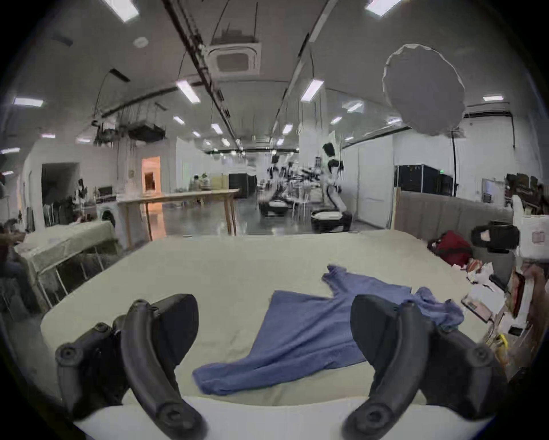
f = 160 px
[request] Estimate the camera's range to the surface at (313, 170).
[A] 2.4 m [B] 1.3 m [C] 8.6 m [D] 4.5 m
[reply] A
[request] Estimate the camera's range to the surface at (241, 353).
[A] 0.2 m [B] 0.1 m [C] 0.3 m
[reply] C
[request] Estimate the camera's range to the surface at (338, 236).
[A] 4.7 m [B] 1.1 m [C] 2.3 m
[reply] B
[request] Estimate the camera's range to the surface at (186, 292).
[A] 0.3 m [B] 0.5 m [C] 0.9 m
[reply] B
[request] Estimate the camera's range to the surface at (246, 82).
[A] 10.7 m [B] 4.9 m
[reply] B
[request] Estimate the camera's range to the surface at (266, 217).
[A] 4.0 m [B] 19.3 m [C] 8.8 m
[reply] A
[request] Guess how far the surface at (171, 141) is from the lens.
[A] 5.6 m [B] 8.1 m
[reply] A
[request] Distance from the surface at (266, 217) to the surface at (171, 141)?
[A] 2.9 m [B] 1.5 m [C] 5.6 m [D] 0.8 m
[reply] C
